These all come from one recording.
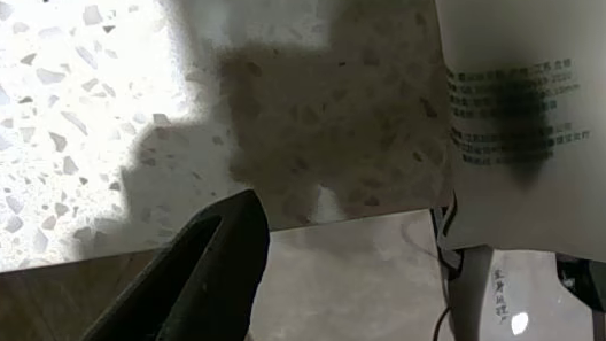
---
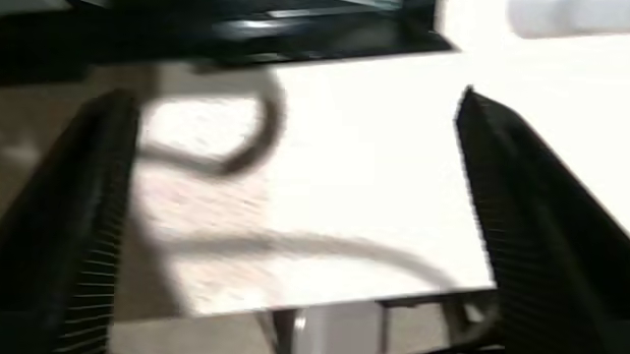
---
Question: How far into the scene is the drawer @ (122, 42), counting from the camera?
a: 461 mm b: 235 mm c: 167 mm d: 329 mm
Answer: b

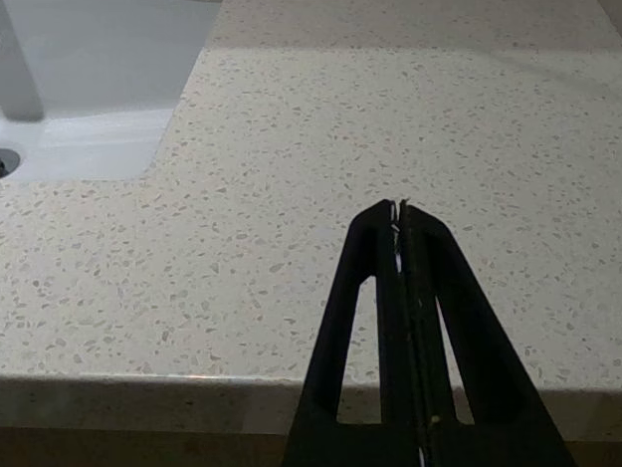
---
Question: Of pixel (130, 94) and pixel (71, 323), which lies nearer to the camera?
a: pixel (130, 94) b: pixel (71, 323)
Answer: b

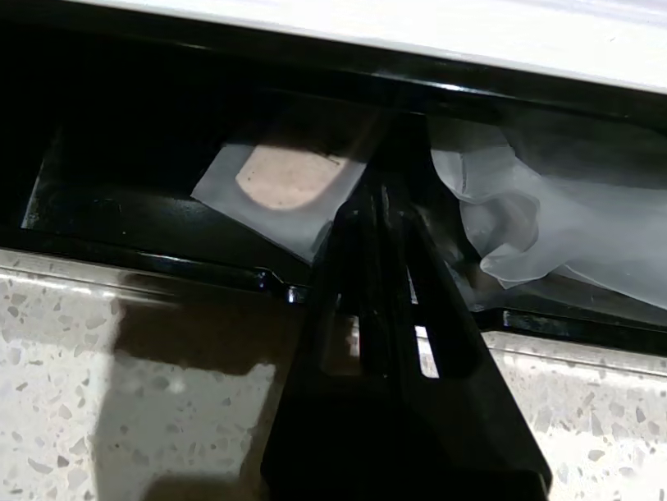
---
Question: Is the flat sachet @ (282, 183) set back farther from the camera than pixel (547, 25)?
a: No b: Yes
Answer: b

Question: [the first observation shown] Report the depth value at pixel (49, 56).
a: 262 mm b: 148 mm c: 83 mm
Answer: b

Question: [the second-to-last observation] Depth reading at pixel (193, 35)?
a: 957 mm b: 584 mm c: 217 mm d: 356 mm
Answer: b

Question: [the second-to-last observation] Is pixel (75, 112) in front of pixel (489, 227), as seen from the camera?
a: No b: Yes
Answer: a

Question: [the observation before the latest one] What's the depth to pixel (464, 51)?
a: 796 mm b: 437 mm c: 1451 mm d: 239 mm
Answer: b

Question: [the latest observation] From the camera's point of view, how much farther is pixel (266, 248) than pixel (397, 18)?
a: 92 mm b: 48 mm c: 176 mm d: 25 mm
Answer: b

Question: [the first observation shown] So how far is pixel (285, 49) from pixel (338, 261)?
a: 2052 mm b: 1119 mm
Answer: b

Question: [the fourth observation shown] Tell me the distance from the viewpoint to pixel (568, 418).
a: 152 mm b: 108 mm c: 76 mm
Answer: a

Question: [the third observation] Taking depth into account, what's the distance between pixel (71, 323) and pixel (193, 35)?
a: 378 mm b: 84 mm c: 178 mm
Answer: a

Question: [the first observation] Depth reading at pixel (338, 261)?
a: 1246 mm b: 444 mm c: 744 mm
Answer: a

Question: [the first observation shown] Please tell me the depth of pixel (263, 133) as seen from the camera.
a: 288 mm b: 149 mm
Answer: b

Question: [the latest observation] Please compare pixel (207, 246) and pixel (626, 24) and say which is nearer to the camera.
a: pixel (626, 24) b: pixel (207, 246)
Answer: a

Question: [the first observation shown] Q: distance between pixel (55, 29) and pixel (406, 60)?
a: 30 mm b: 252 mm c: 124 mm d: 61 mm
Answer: d

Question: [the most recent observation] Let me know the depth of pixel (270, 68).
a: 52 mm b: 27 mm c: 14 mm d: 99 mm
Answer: d

